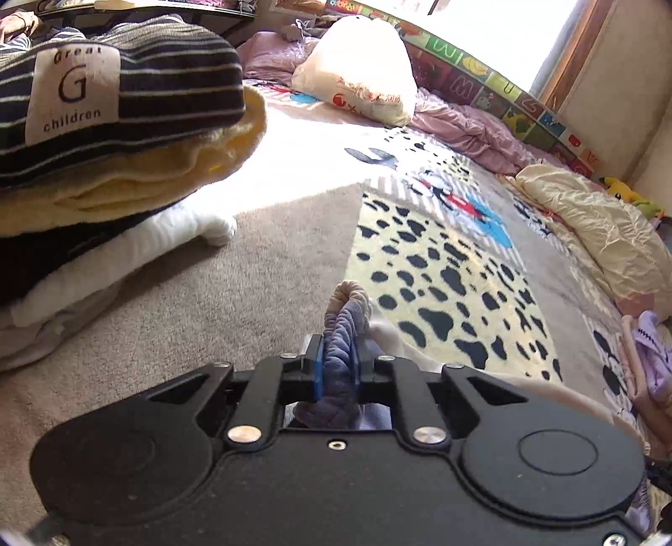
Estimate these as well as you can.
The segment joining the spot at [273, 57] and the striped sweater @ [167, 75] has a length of 99.3 cm.
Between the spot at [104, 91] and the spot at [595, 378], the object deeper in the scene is the spot at [595, 378].
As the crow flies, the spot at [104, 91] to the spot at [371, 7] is 152.1 cm.
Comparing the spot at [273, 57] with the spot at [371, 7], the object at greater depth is the spot at [371, 7].
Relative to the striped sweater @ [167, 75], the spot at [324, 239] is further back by 21.0 cm.
